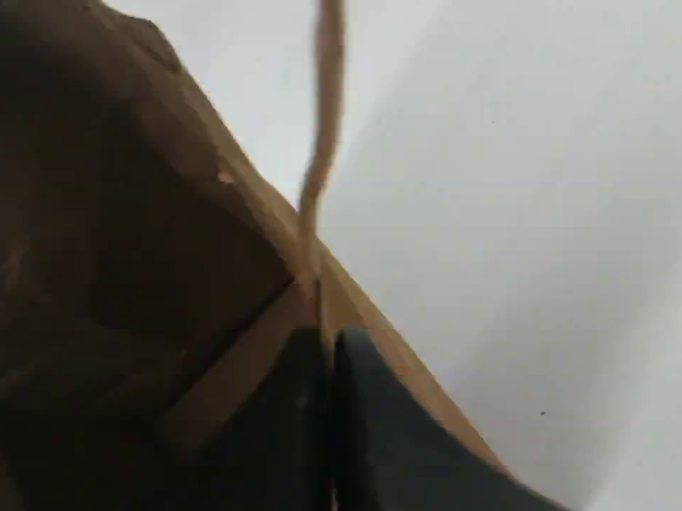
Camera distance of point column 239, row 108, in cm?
59.3 centimeters or so.
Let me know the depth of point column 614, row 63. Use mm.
383 millimeters from the camera.
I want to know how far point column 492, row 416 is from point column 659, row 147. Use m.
Just about 0.174 meters.
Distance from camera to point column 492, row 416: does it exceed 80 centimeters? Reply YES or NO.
NO
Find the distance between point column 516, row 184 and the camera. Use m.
0.401 meters, roughly.
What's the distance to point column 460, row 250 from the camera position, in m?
Point column 460, row 250 sits about 0.412 meters away.
